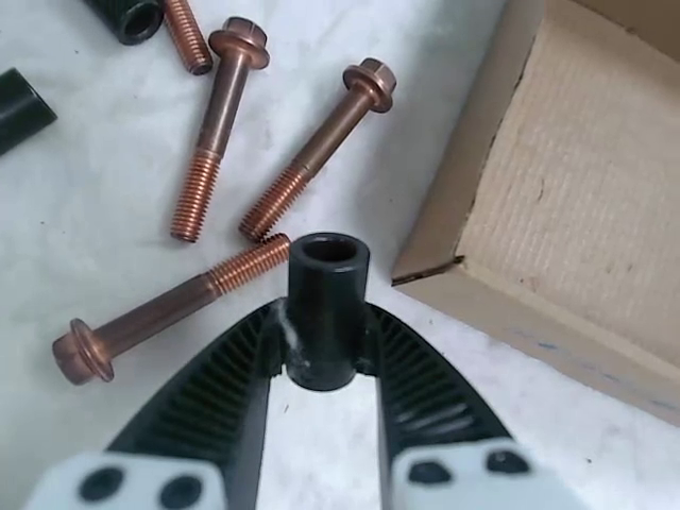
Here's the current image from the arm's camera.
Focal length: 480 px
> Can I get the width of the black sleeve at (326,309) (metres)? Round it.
0.02
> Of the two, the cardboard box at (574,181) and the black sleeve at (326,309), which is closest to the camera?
black sleeve
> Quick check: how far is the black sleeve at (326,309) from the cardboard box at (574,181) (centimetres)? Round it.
15
